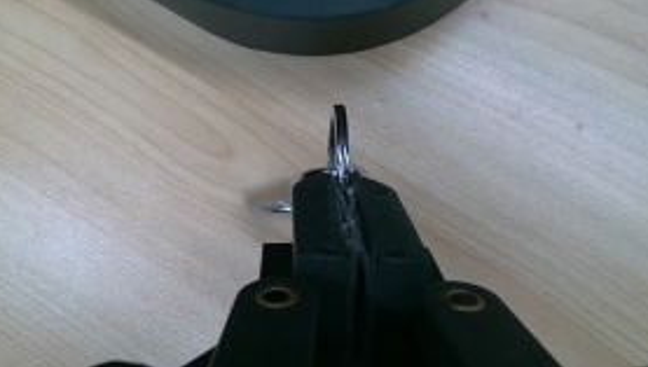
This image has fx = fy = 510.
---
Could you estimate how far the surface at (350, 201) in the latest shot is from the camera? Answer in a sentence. The surface at (350, 201) in the latest shot appears at a camera distance of 0.104 m.
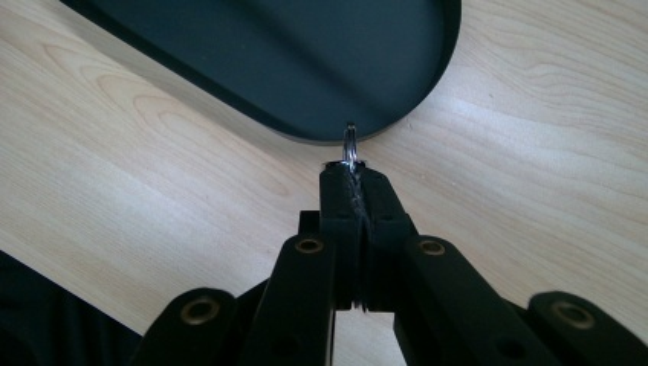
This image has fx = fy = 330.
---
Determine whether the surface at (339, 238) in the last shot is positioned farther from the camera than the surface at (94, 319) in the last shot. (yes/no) No
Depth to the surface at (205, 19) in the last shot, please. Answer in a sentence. The surface at (205, 19) in the last shot appears at a camera distance of 0.224 m.
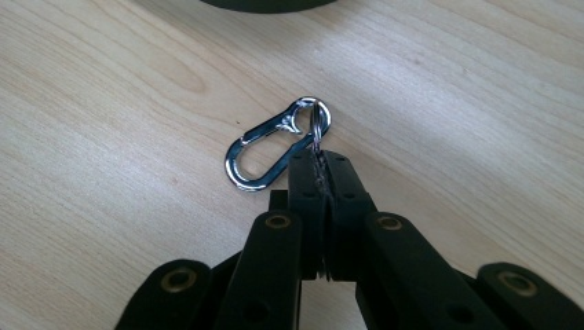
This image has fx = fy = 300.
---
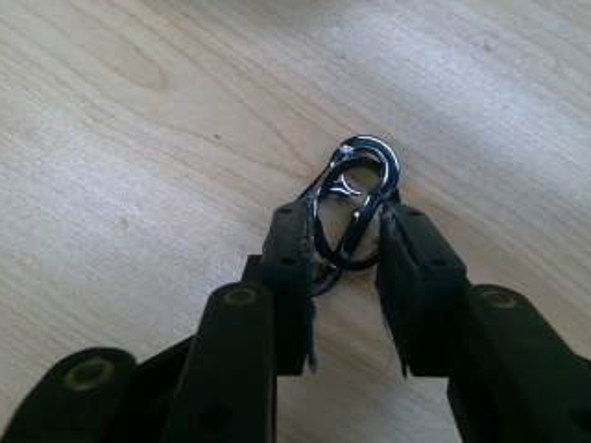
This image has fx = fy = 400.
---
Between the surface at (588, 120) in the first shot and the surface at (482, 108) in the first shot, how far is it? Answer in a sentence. The real-world distance between the surface at (482, 108) in the first shot and the surface at (588, 120) in the first shot is approximately 0.032 m.
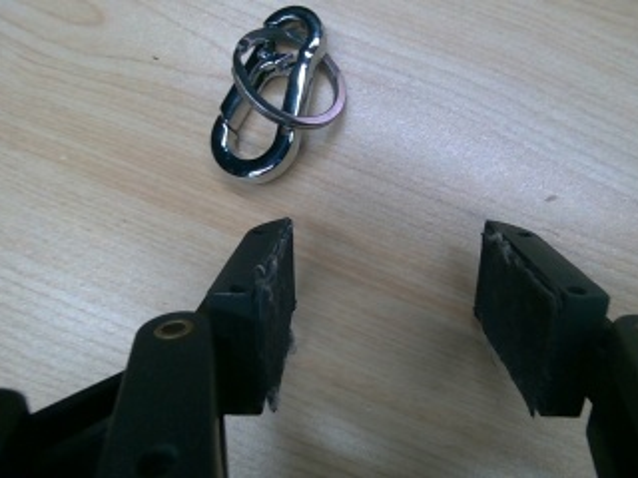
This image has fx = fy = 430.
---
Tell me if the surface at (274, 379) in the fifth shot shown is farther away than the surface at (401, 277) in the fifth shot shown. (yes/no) No
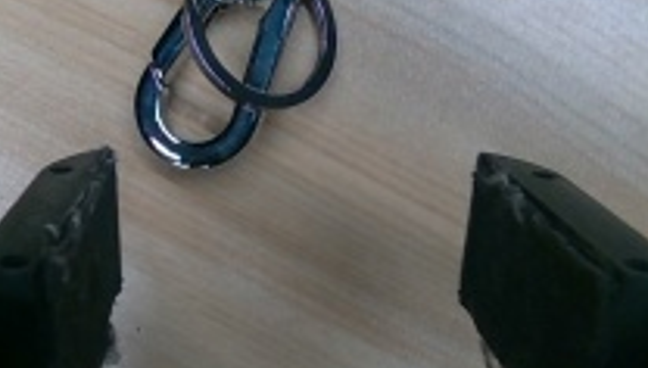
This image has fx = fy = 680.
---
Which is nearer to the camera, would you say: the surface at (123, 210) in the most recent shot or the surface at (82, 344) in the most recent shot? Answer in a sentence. For the surface at (123, 210) in the most recent shot versus the surface at (82, 344) in the most recent shot, closer to the camera is the surface at (82, 344) in the most recent shot.
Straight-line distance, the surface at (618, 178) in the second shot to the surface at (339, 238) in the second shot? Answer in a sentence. The vector from the surface at (618, 178) in the second shot to the surface at (339, 238) in the second shot has a length of 0.228 m.
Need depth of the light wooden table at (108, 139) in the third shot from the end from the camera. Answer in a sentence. The light wooden table at (108, 139) in the third shot from the end appears at a camera distance of 0.115 m.
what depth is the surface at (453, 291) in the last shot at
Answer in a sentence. The surface at (453, 291) in the last shot lies at roughly 0.132 m from the camera.
